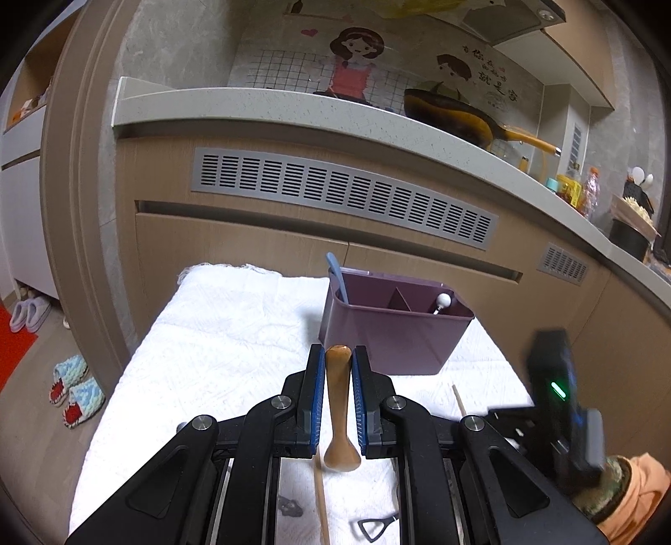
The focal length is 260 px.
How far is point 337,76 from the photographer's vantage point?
741 mm

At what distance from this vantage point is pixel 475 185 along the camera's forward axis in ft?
1.380

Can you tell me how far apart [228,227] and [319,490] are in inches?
16.94

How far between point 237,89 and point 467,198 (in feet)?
1.490

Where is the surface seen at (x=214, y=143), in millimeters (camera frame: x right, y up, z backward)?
(-209, 241, -359)

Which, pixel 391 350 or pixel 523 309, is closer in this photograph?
pixel 391 350

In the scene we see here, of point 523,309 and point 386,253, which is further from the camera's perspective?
point 523,309

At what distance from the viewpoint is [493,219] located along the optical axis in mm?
456

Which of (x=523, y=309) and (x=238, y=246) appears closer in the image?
(x=238, y=246)

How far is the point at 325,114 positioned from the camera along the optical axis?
33.4 cm

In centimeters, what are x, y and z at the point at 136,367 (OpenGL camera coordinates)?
(-24.3, -10.2, -23.0)

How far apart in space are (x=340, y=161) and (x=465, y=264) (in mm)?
339

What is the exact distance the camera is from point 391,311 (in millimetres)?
273

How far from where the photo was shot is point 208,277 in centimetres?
42.5

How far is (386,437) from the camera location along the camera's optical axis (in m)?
0.067

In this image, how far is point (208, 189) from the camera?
39.8 cm

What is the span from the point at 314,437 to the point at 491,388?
386 mm

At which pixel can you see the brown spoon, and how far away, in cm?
(341, 415), 12.9 cm
